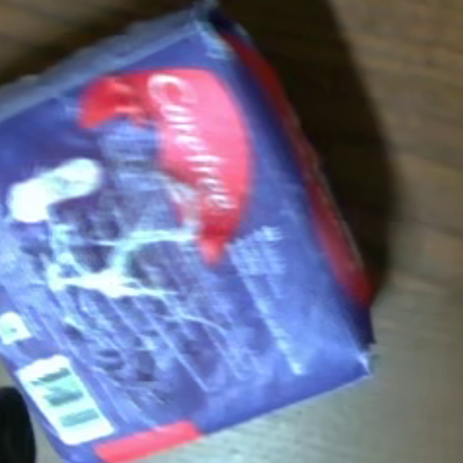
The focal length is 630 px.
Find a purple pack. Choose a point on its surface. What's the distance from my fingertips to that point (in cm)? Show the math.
Where the fingertips would meet: at (294, 427), depth ≈ 9.5 cm
Purple pack: at (109, 199), depth ≈ 17.9 cm
Ahead = object depth − fingertip depth = 17.9 − 9.5 = 8.4 cm
Right of the fingertips ≈ -5.3 cm
Down from the fingertips ≈ -3.4 cm
Distance = √(ahead² + right² + down²) = √(8.4² + (-5.3)² + (-3.4)²) = 10.5 cm
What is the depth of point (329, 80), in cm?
22.3
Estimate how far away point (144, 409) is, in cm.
20.3
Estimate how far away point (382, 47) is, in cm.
21.8
